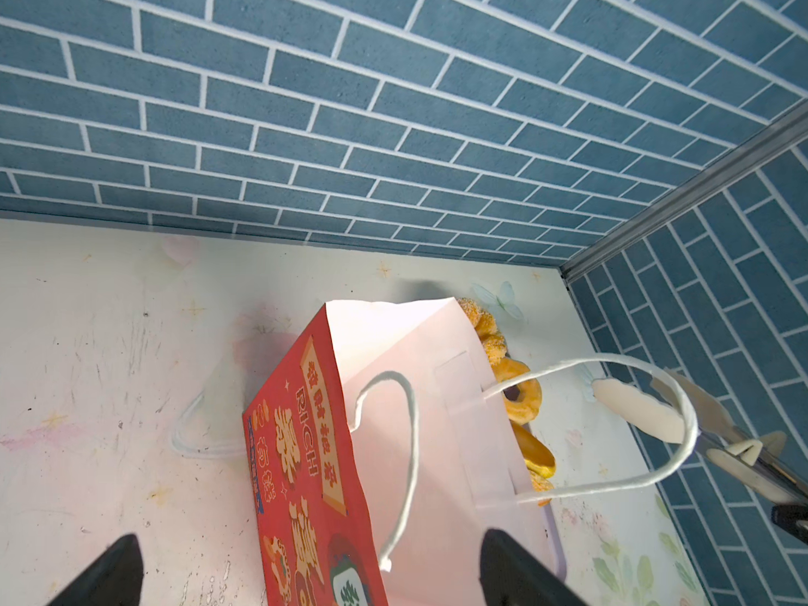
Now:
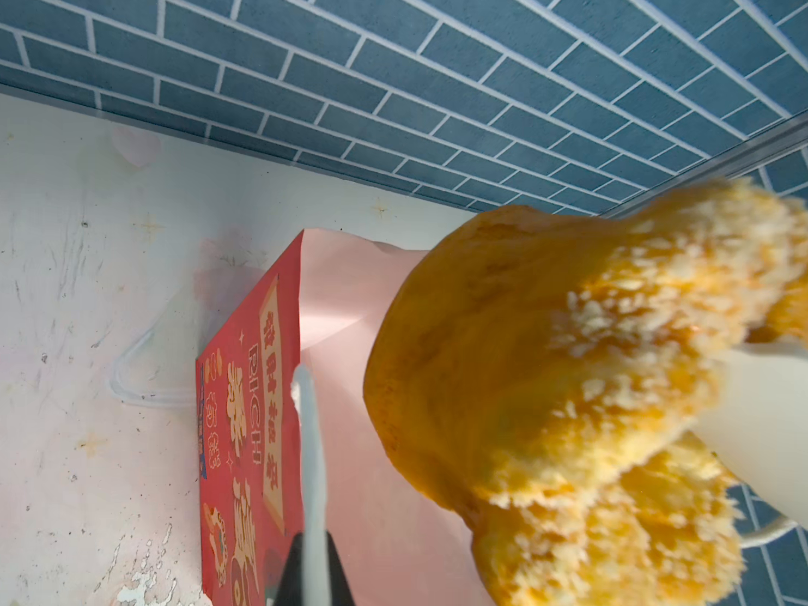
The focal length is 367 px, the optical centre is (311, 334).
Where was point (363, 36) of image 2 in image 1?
[351, 146]
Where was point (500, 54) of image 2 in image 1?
[463, 141]
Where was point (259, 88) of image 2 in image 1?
[274, 192]
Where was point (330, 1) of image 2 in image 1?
[323, 128]
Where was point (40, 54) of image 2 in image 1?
[109, 194]
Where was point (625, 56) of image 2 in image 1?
[567, 126]
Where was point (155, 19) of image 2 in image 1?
[194, 159]
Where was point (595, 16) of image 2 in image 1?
[532, 105]
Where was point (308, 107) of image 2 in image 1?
[313, 200]
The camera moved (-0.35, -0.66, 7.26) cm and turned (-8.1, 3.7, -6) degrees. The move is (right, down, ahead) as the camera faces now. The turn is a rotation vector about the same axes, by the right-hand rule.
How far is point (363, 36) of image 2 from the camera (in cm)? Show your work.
Match in image 1: (351, 146)
Lens distortion: small, but non-square pixels can throw off triangulation
Depth by eye ~ 36.6 cm
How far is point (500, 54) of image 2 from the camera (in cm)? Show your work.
Match in image 1: (463, 141)
Lens distortion: small, but non-square pixels can throw off triangulation
Depth by eye ~ 39.7 cm
